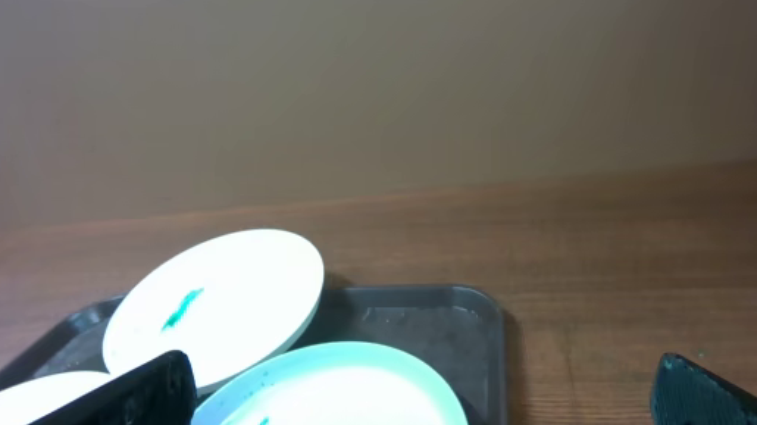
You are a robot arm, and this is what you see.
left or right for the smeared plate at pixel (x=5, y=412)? left
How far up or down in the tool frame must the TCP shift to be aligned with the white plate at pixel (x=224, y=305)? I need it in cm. down: 19.6
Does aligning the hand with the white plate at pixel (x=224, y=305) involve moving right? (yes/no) no
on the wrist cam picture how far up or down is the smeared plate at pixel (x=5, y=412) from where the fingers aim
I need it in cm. down: 21.3
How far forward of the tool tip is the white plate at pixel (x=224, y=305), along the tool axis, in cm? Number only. 28.1
